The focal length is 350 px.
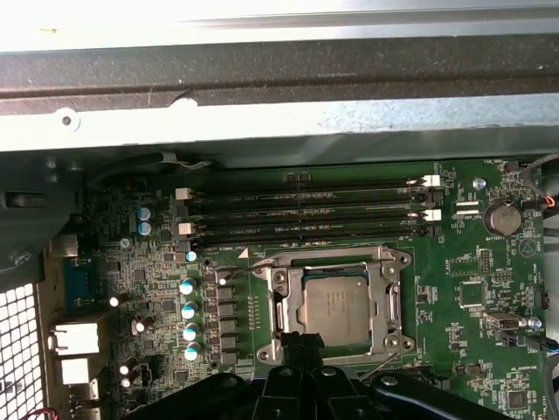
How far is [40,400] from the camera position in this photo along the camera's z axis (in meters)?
0.177

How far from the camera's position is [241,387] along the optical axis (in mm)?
104

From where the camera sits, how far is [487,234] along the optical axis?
22.6 cm

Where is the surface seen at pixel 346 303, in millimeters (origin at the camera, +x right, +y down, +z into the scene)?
(41, 55, 214)

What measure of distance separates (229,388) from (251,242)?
4.70 inches

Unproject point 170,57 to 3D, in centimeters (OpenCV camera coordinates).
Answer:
(-2.1, -3.0, 6.6)

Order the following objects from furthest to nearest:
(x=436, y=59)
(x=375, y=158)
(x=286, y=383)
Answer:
(x=375, y=158), (x=286, y=383), (x=436, y=59)

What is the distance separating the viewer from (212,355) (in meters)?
0.219

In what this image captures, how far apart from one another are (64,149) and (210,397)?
0.077 meters

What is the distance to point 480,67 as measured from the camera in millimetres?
69

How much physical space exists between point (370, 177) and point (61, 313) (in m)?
0.201

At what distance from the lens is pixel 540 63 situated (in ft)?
0.229

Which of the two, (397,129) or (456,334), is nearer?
(397,129)

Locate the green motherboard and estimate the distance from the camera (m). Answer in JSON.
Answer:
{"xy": [463, 289], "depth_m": 0.226}

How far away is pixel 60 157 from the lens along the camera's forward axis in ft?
0.455

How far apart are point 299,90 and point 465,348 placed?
0.230 metres

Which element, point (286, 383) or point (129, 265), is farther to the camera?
point (129, 265)

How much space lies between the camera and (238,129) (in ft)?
0.227
